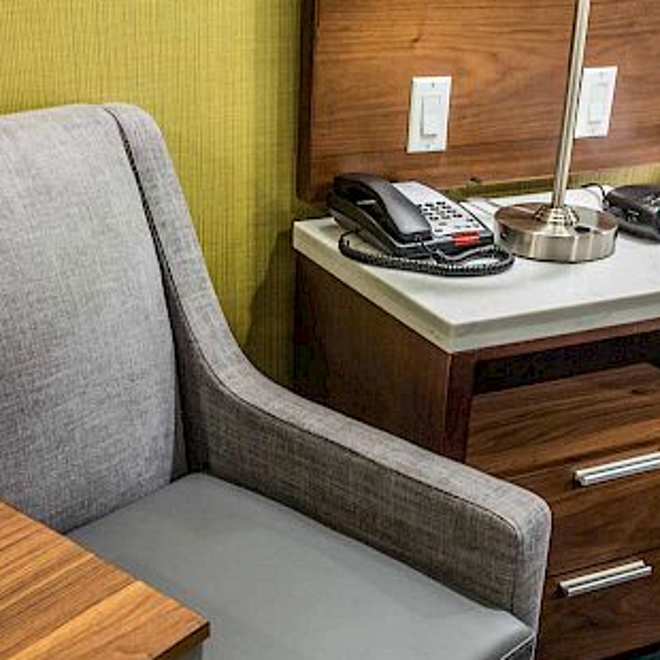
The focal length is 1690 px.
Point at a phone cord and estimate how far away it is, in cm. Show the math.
Location: (435, 260)
Edges: (339, 252), (512, 265)
Size in the image = √((512 − 339)² + (265 − 252)²) = 173 px
True size ≈ 20.0 cm
Distance = focal length × true size / size in the image = 1690 × 20.0 / 173 = 195.4 cm
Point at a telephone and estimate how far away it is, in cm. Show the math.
Location: (411, 228)
Edges: (328, 199), (512, 262)
Size in the image = √((512 − 328)² + (262 − 199)²) = 194 px
True size ≈ 22.7 cm
Distance = focal length × true size / size in the image = 1690 × 22.7 / 194 = 197.7 cm
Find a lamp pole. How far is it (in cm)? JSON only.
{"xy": [578, 56], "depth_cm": 195.4}
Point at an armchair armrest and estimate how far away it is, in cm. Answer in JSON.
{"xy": [337, 446], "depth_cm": 181.8}
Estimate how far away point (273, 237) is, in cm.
218.7
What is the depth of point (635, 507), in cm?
201.3
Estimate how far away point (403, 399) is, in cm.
195.3
